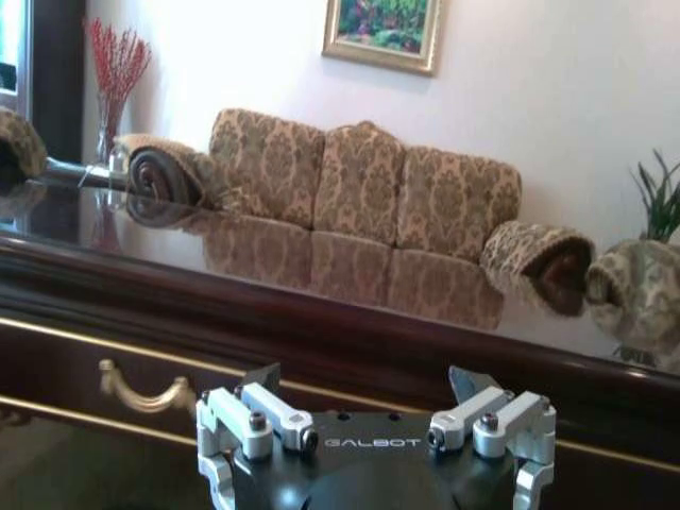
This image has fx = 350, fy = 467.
How much is the distance from the surface at (596, 49) to the surface at (551, 167)? -> 2.2 feet
How far from the camera would you say the surface at (643, 301) is? -> 4.3 feet
Tell me the distance from the camera to the surface at (596, 49). -> 7.9 feet
